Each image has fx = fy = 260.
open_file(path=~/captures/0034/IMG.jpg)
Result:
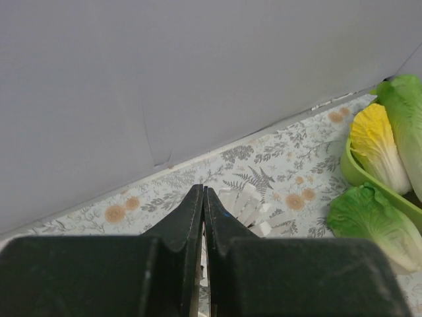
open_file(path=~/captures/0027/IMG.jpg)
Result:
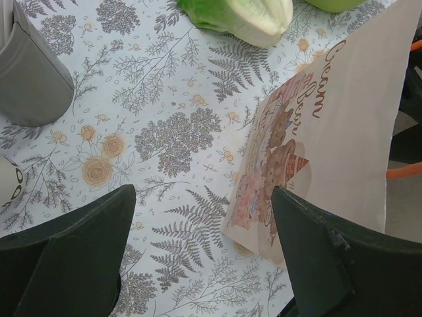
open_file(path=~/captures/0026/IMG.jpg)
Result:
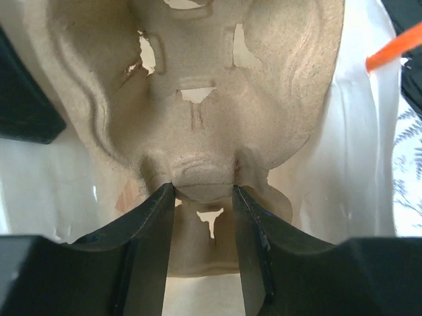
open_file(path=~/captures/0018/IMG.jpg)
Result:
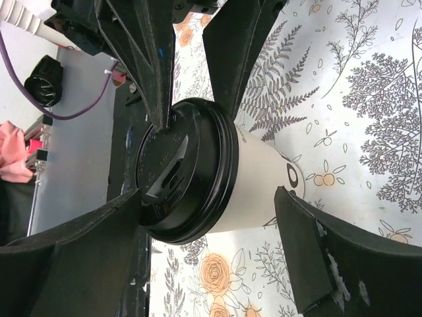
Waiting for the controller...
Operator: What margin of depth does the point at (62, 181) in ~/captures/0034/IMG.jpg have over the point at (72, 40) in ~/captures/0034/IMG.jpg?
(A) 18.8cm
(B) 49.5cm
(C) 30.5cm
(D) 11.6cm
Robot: A
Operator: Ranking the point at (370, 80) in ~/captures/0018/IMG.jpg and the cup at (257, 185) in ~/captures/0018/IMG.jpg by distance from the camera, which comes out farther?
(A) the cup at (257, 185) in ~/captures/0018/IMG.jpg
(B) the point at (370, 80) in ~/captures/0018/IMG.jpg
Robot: B
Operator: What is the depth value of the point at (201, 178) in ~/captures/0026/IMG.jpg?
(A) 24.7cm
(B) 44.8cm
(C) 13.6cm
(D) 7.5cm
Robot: C
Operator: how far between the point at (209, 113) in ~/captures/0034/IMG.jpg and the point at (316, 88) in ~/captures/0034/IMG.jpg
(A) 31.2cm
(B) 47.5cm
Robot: A
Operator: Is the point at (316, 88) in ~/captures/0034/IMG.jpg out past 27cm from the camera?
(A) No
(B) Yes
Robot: B
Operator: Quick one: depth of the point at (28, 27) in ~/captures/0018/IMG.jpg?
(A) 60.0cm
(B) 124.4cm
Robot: A
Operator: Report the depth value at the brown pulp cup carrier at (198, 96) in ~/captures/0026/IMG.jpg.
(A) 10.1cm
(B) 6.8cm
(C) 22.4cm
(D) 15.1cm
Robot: D
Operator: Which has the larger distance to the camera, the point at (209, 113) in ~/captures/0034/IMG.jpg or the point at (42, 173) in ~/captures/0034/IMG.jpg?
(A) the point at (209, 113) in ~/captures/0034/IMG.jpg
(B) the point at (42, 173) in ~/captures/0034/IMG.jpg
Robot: A
